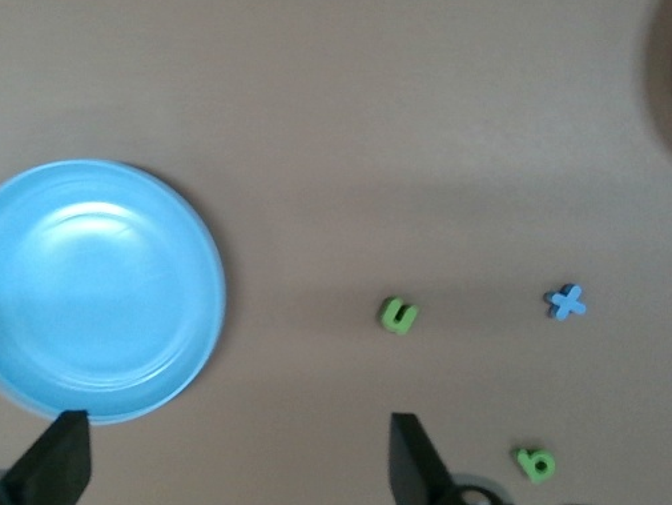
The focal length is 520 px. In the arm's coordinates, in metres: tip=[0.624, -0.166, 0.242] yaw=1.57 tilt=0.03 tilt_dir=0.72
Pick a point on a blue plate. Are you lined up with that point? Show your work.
Blue plate: pixel (88, 293)
Spot straight below the gripper: (252, 292)
Offset right in the image: about -0.126 m
Offset up in the image: about 0.003 m
Image right, in the arm's axes = (cos(yaw), sin(yaw)) = (cos(1.57), sin(1.57)) = (0.001, 1.000)
Image up, in the arm's axes = (-sin(yaw), cos(yaw)) = (-1.000, 0.001)
Move = offset right * image right + offset up * image up = -0.126 * (0.001, 1.000) + 0.003 * (-1.000, 0.001) = (-0.003, -0.126) m
New position = tip + move = (0.624, -0.166) + (-0.003, -0.126) = (0.621, -0.292) m
Length of the move = sqrt((-0.003)^2 + (-0.126)^2) = 0.126 m
Lined up (within 0.02 m)? 0.126 >= 0.02, so no
